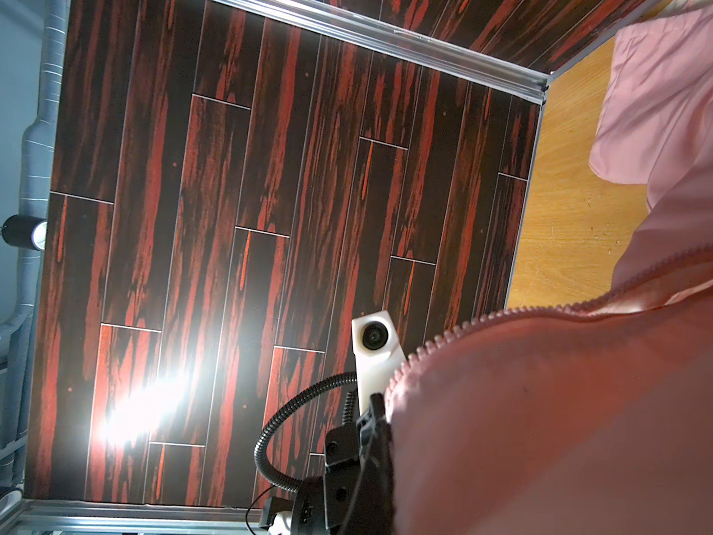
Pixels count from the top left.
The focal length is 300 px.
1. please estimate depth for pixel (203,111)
about 25.1 in
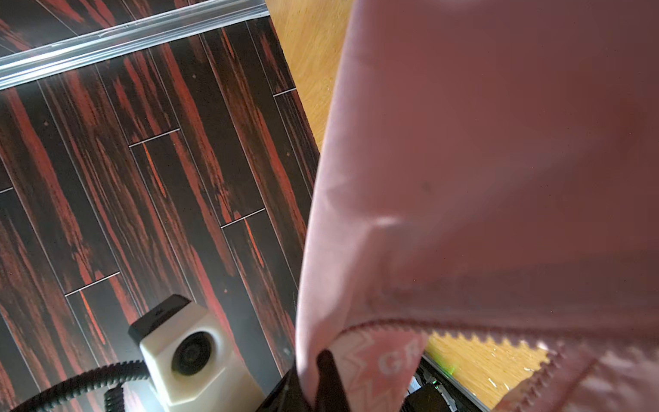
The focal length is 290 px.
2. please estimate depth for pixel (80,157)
about 22.4 in
